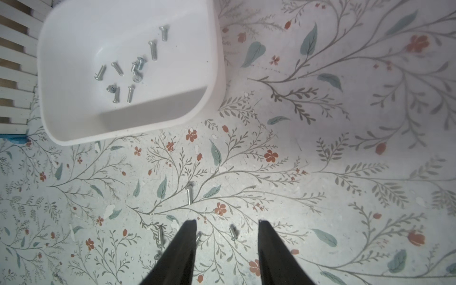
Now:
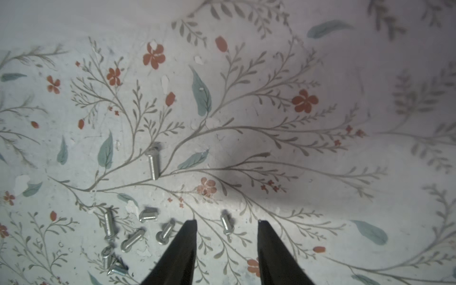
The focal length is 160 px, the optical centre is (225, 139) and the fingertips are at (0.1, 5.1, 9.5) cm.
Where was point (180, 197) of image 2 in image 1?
[204, 216]
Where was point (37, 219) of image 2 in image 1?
[114, 235]
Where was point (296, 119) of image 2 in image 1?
[267, 166]
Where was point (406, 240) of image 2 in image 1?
[348, 243]
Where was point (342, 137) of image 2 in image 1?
[295, 175]
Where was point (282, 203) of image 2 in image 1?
[266, 218]
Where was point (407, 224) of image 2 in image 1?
[346, 230]
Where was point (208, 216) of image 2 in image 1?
[222, 229]
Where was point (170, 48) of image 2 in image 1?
[200, 131]
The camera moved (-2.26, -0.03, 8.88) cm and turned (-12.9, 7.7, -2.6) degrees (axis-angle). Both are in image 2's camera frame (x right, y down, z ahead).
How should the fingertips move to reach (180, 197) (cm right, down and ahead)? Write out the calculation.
Match in image 1: (204, 216)
Lens distortion: small, but non-square pixels can throw off triangulation
Depth by eye ~ 13.0 cm
Right of the camera ~ -3.7 cm
Down from the camera ~ 4.4 cm
From the fingertips = (right, down, depth) - fingertips = (-3.7, 4.4, 13.0) - (0.1, 5.1, 9.5) = (-3.8, -0.7, 3.5) cm
Between the fingers? no
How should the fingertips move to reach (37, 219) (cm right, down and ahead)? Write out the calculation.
Match in image 1: (114, 235)
Lens distortion: small
Without the rotation = (114, 235) rotated by (12.9, -7.7, 2.6) degrees = (89, 193)
Parallax in x = 89 - 37 = 52 px
Pixels from centre = 89 - 225 = -136 px
Depth = (focal length * move right - pixels from centre * move ahead) / parallax = (160 * (-2.26) - (-136) * 8.88) / 52 = (-361.6 - (-1207.68)) / 52 = 846.08 / 52 = 16.3 cm
Right of the camera ~ -19.3 cm
Down from the camera ~ 7.7 cm
From the fingertips = (right, down, depth) - fingertips = (-19.3, 7.7, 16.3) - (0.1, 5.1, 9.5) = (-19.4, 2.6, 6.8) cm
Between the fingers? no
